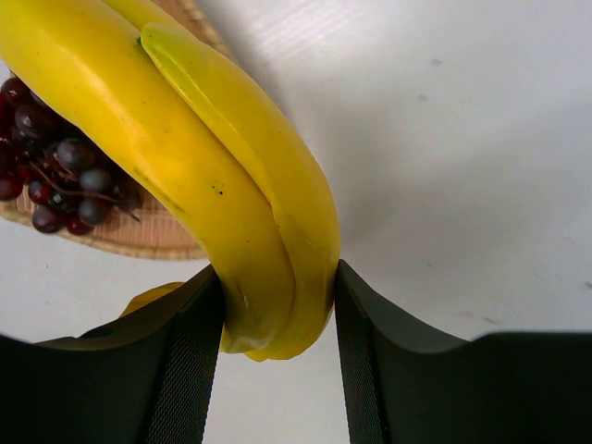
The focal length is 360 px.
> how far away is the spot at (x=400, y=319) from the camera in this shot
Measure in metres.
0.088
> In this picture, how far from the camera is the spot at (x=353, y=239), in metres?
0.269
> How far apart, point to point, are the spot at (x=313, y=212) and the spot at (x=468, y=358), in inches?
3.7
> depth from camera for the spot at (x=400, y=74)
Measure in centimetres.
22.8
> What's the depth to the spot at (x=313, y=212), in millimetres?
124
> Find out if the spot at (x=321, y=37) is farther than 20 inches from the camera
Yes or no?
no
